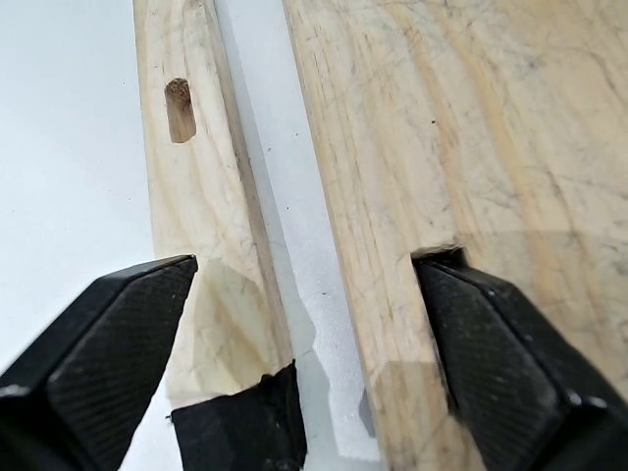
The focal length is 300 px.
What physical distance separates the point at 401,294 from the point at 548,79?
0.084m

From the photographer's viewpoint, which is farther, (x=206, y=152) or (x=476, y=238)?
(x=206, y=152)

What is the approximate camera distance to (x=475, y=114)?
0.097 meters

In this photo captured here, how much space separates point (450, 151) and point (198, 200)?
3.53 inches

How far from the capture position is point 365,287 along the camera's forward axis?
3.46 inches

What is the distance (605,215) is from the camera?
0.083m

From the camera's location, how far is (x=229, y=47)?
160mm

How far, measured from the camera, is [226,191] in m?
0.111

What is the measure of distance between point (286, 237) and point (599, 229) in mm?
103

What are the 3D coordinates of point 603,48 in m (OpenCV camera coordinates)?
(0.093, -0.065, 0.093)

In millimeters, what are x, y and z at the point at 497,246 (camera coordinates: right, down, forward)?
(52, -1, 85)

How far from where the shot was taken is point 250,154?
5.67 inches

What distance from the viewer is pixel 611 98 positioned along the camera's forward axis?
0.087 m

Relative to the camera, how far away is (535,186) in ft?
0.290

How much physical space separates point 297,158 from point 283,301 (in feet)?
0.219

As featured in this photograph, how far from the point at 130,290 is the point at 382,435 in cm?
7.3

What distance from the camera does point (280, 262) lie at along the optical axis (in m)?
0.127

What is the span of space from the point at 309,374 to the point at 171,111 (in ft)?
0.402

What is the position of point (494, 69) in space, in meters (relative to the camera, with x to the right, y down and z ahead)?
(0.060, -0.061, 0.099)

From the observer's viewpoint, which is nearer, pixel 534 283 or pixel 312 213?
pixel 534 283

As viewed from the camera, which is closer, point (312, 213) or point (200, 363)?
point (200, 363)
